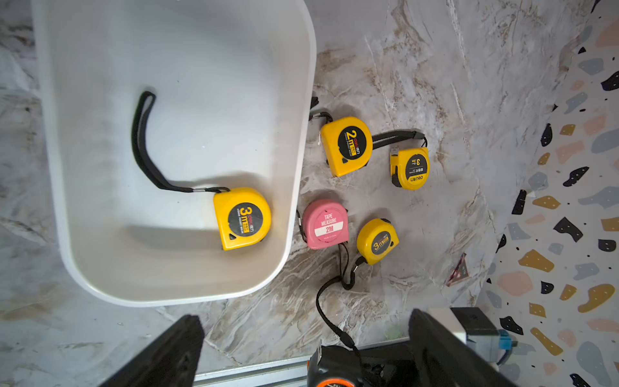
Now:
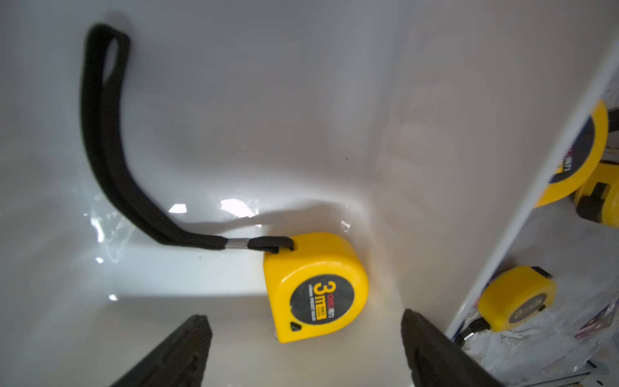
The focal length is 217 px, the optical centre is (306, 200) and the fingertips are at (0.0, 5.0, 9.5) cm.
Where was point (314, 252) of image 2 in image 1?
[239, 191]
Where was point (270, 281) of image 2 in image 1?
[217, 208]
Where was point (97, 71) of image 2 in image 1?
[140, 109]
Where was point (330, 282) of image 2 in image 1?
[249, 208]
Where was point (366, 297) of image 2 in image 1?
[271, 220]
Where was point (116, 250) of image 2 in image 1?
[132, 194]
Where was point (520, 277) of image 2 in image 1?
[373, 223]
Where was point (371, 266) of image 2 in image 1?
[274, 205]
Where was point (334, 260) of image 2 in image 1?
[249, 194]
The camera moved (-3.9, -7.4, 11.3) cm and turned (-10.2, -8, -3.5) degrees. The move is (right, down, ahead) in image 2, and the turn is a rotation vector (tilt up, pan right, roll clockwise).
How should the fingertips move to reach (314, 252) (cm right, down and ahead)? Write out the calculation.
In image 1: (239, 191)
Lens distortion: small
Corrected for the turn = (239, 191) rotated by (10.2, 8, 3.5) degrees = (272, 149)
Shift in y = 149 − 252 = -103 px
Pixels from centre = 149 − 200 = -51 px
Depth = (focal length × move down − pixels from centre × move ahead) / shift = (217 × (-7.4) − (-51) × 11.3) / (-103) = (-1605.8 − (-576.3)) / (-103) = -1029.5 / (-103) = 10.0 cm
Right of the camera ≈ 0.4 cm
Down from the camera ≈ 2.2 cm
From the fingertips = (right, down, depth) − fingertips = (0.4, 2.2, 10.0) − (0.0, 5.0, 9.5) = (0.4, -2.8, 0.5) cm
Between the fingers? no
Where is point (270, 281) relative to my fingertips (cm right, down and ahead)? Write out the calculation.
In image 1: (217, 208)
Lens distortion: small
Corrected for the turn = (217, 208) rotated by (10.2, 8, 3.5) degrees = (251, 165)
Shift in y = 165 − 281 = -116 px
Pixels from centre = 165 − 200 = -35 px
Depth = (focal length × move down − pixels from centre × move ahead) / shift = (217 × (-7.4) − (-35) × 11.3) / (-116) = (-1605.8 − (-395.5)) / (-116) = -1210.3 / (-116) = 10.4 cm
Right of the camera ≈ -1.7 cm
Down from the camera ≈ 3.6 cm
From the fingertips = (right, down, depth) − fingertips = (-1.7, 3.6, 10.4) − (0.0, 5.0, 9.5) = (-1.7, -1.4, 0.9) cm
Between the fingers? maybe
